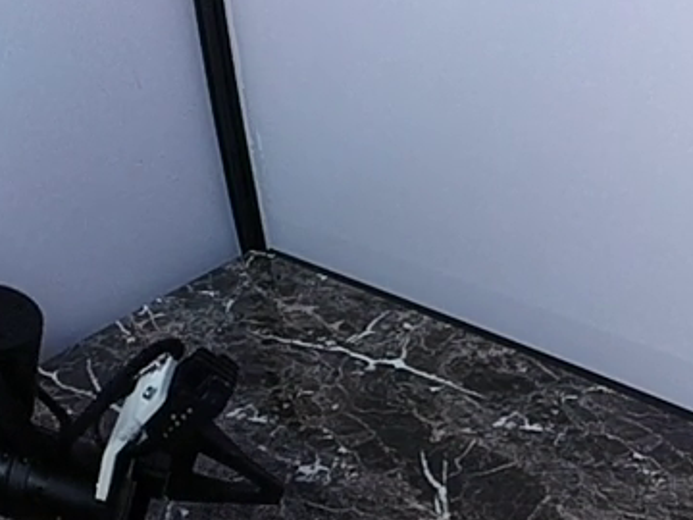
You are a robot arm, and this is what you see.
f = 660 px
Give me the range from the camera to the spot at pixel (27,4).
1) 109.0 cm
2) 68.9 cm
2
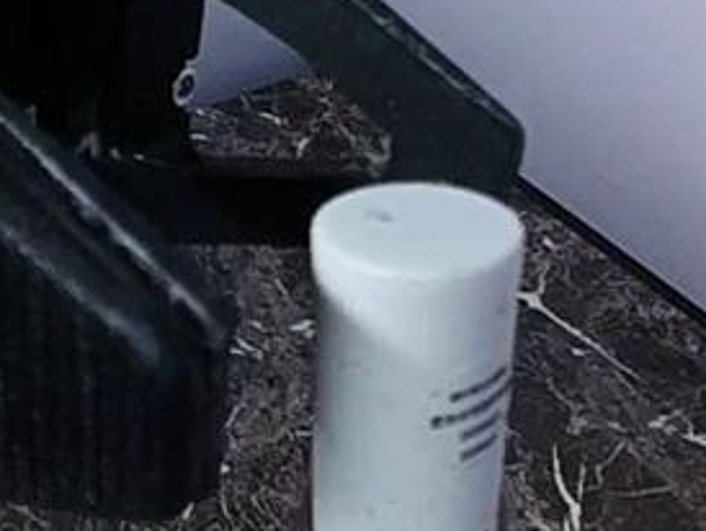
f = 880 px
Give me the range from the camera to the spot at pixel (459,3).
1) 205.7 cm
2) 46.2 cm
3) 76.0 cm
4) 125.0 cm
3
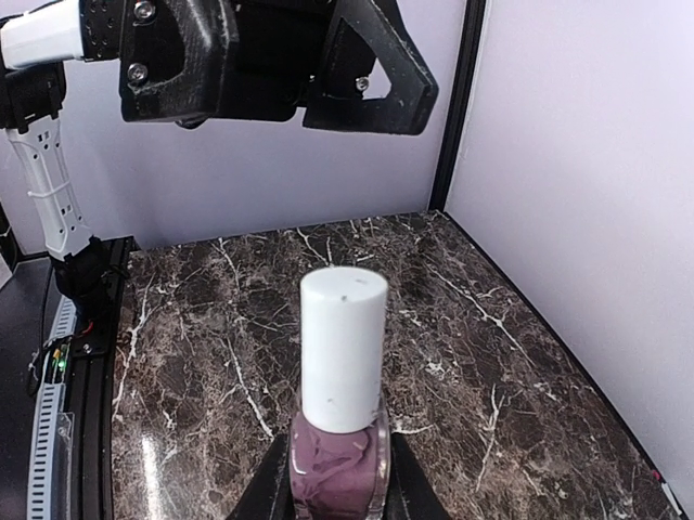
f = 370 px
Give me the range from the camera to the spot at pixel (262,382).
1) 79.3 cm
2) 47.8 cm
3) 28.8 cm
2
